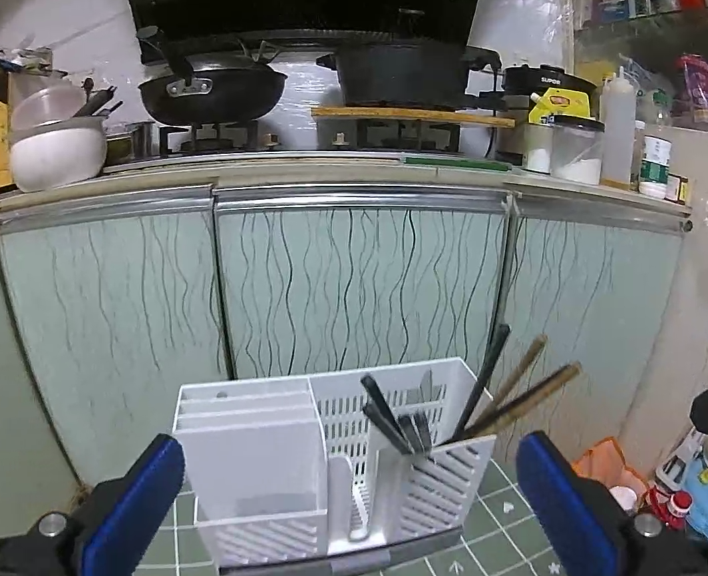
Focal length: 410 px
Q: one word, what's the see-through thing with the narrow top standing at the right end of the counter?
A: Bottle
Q: Need the closer of pixel <268, 206> and the wok located at <209, 93> to the camera.
A: pixel <268, 206>
Q: What's the depth of pixel <555, 239> in this frame? Measure in inches.
A: roughly 24.2 in
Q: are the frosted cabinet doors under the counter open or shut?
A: The cabinet doors are shut.
Q: Quick one: the white slotted utensil holder located at <282, 473> nearer the lens than the pot located at <402, 73>?
A: yes
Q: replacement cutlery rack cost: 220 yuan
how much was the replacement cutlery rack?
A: 220 yuan
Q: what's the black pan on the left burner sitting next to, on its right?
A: It's next to a big black pot on the other burner.
